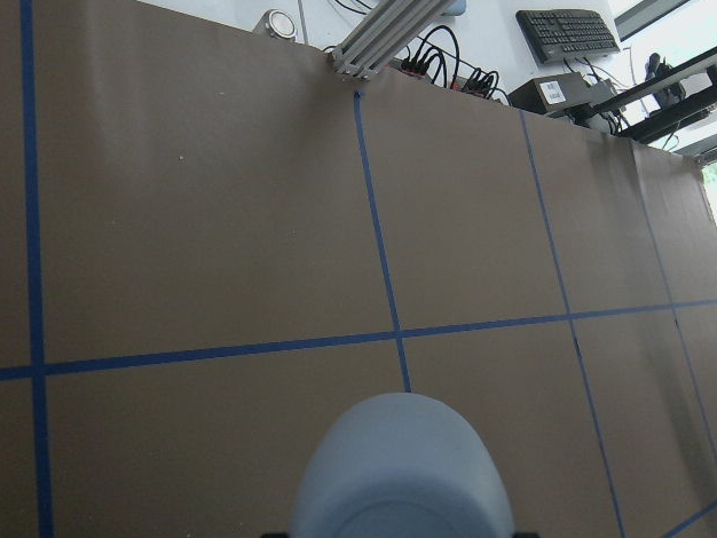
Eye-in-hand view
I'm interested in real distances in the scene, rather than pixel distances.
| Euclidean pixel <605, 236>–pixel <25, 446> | 40.1 inches |
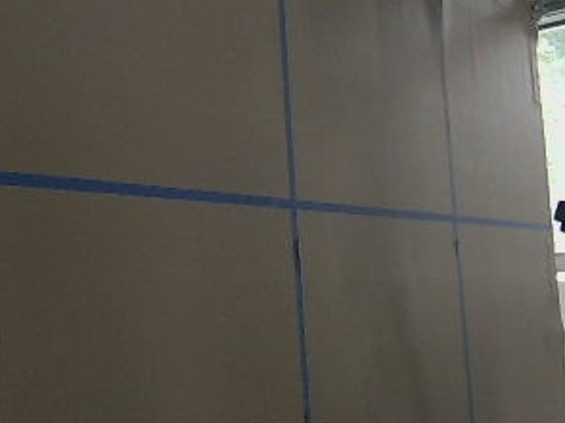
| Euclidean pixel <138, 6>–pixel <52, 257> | 9.6 inches |
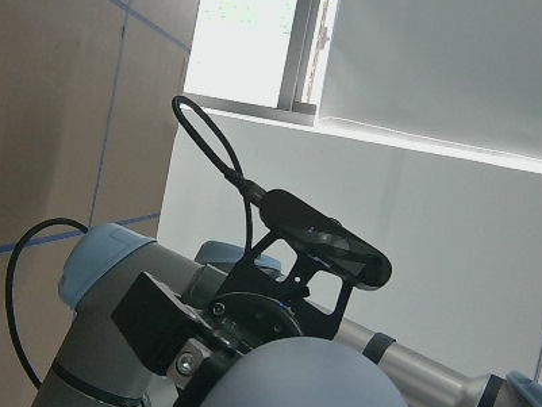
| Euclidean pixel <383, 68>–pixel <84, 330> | 87.1 inches |
